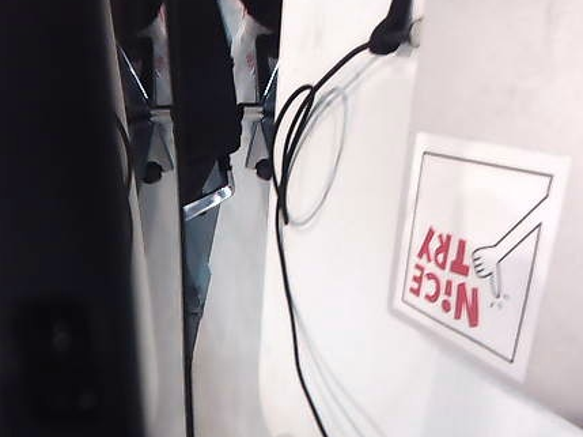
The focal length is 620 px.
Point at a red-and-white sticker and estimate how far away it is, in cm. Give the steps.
Pixel: (483, 202)
Edge pixels: (456, 343), (493, 145)
Apparent size = sqrt((493 - 456)**2 + (343 - 145)**2) = 201 px
Real size ~ 8.9 cm
Distance = focal length * real size / apparent size = 620 * 8.9 / 201 = 27.5 cm
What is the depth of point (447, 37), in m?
0.273
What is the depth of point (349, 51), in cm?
38.0
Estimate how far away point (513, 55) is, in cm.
24.0
